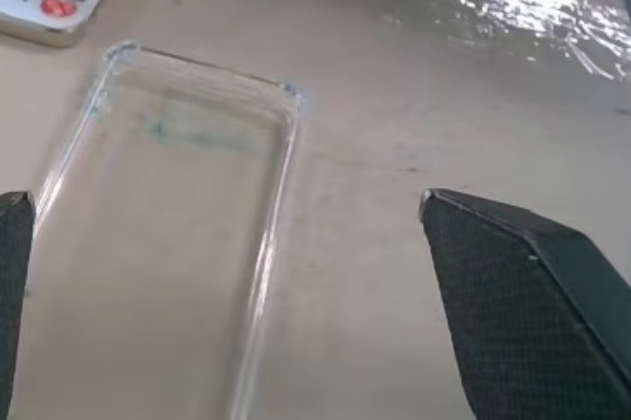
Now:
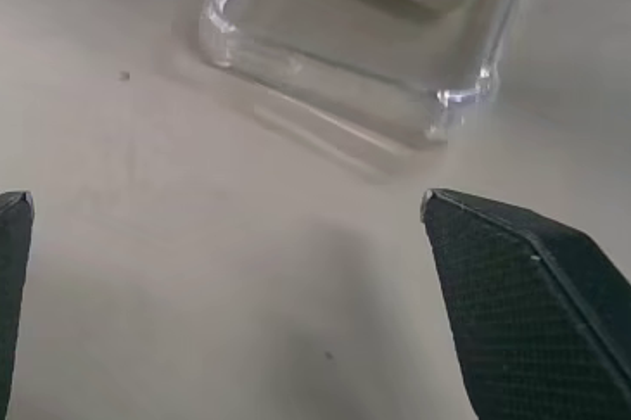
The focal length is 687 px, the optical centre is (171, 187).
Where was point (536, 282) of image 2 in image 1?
on the gripper
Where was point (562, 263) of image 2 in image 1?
on the gripper
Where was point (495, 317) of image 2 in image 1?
on the gripper
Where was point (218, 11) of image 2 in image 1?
out of view
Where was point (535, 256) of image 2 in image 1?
on the gripper
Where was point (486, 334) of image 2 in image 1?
on the gripper
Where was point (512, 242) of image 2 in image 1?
on the gripper
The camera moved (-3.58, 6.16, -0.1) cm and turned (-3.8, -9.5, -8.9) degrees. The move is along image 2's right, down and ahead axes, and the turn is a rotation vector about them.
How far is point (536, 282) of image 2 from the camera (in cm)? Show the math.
Match in image 1: it moves with the camera, so can't triangulate
Depth ≈ 7.1 cm
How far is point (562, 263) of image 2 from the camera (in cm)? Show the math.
Match in image 1: it moves with the camera, so can't triangulate
Depth ≈ 7.0 cm
